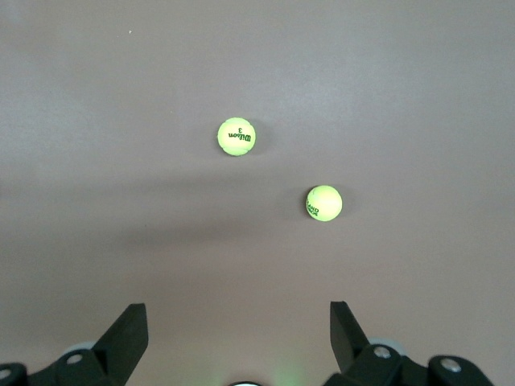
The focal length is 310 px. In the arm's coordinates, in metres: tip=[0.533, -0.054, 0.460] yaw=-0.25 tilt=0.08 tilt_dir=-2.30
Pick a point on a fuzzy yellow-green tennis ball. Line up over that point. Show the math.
Fuzzy yellow-green tennis ball: at (236, 133)
Where the gripper would land: (260, 181)
Offset right in the image ≈ -0.037 m
Offset up in the image ≈ 0.095 m
Image right, in the arm's axes = (cos(yaw), sin(yaw)) = (cos(-0.25), sin(-0.25)) = (0.969, -0.247)
Image up, in the arm's axes = (-sin(yaw), cos(yaw)) = (0.247, 0.969)
Move = offset right × image right + offset up × image up = -0.037 × (0.969, -0.247) + 0.095 × (0.247, 0.969) = (-0.012, 0.101) m
Target = tip + move = (0.533, -0.054) + (-0.012, 0.101) = (0.521, 0.047) m
Length of the move = √((-0.012)² + 0.101²) = 0.102 m
Lined up already (within 0.02 m)? 0.102 ≥ 0.02, so no
